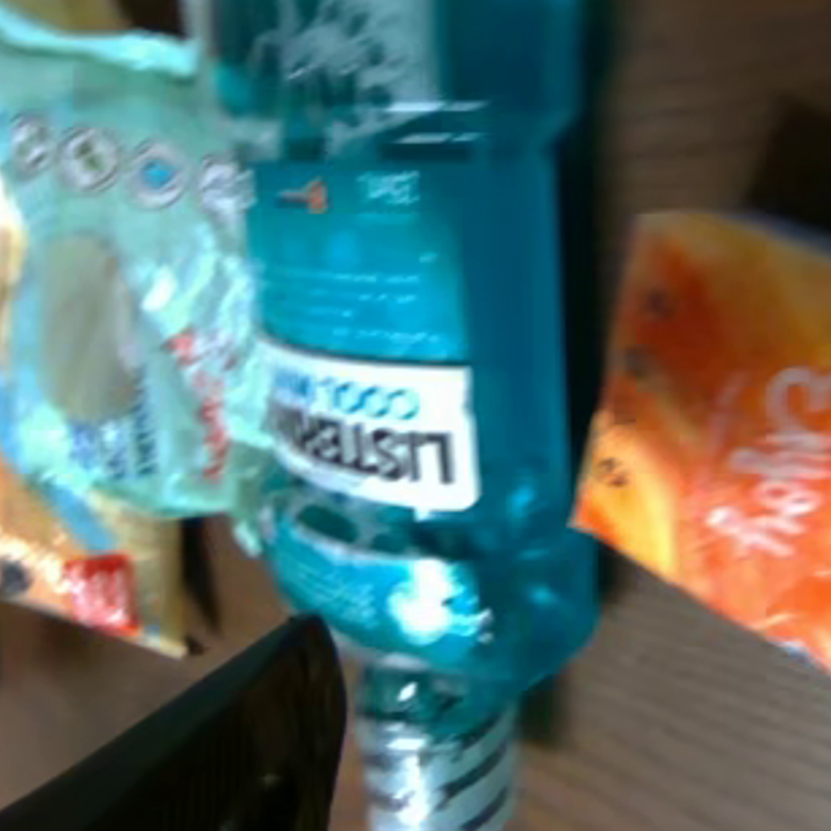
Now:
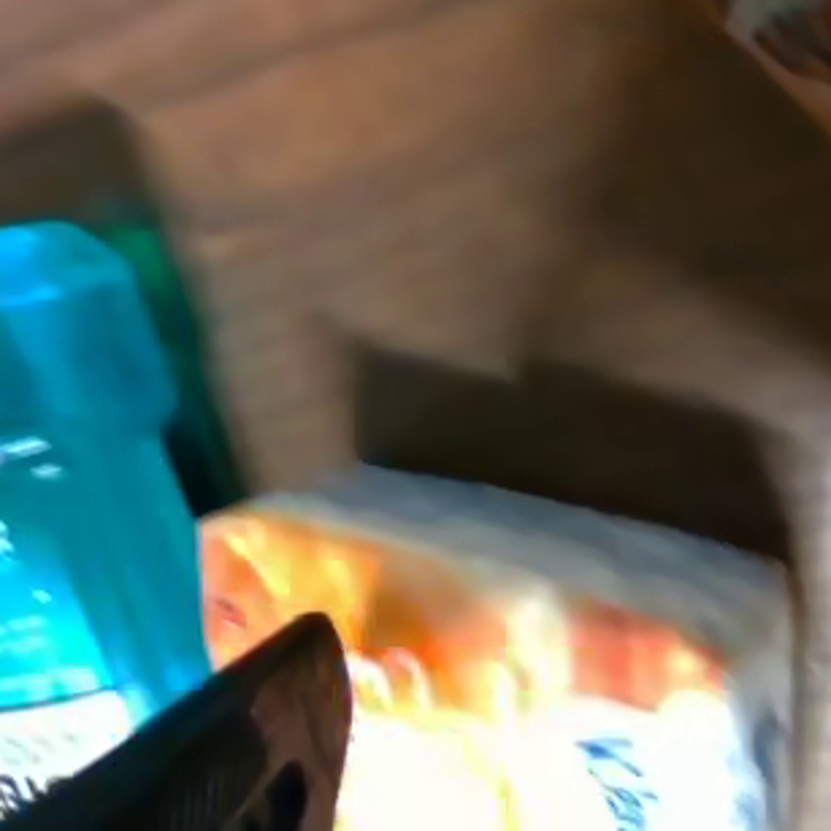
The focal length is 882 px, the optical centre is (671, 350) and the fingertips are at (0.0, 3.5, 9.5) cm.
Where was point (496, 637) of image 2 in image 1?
out of view
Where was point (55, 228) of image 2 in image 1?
out of view
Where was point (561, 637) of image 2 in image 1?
out of view
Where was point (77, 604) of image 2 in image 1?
[456, 278]
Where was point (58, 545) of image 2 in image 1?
[457, 216]
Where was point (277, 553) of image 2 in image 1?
[719, 259]
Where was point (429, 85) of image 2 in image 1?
out of view
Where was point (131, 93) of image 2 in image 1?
out of view
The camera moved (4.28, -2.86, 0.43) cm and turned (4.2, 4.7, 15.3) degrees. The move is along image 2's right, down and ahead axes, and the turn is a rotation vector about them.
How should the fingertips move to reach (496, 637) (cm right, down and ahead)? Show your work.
In image 1: out of view, so can't triangulate
Estimated depth ~ 9.6 cm
Right of the camera = (x - centre x) * depth / focal length = (496 - 671) * 9.6 / 882 = -1.9 cm
Down from the camera = (y - centre y) * depth / focal length = (637 - 350) * 9.6 / 882 = 3.1 cm
From the fingertips = (right, down, depth) - fingertips = (-1.9, 3.1, 9.6) - (0.0, 3.5, 9.5) = (-1.9, -0.4, 0.1) cm
Between the fingers? yes
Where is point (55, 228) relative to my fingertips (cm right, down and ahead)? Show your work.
In image 1: out of view, so can't triangulate
Estimated depth ~ 13.4 cm
Right of the camera = (x - centre x) * depth / focal length = (55 - 671) * 13.4 / 882 = -9.4 cm
Down from the camera = (y - centre y) * depth / focal length = (228 - 350) * 13.4 / 882 = -1.9 cm
From the fingertips = (right, down, depth) - fingertips = (-9.4, -1.9, 13.4) - (0.0, 3.5, 9.5) = (-9.4, -5.4, 3.9) cm
Between the fingers? no
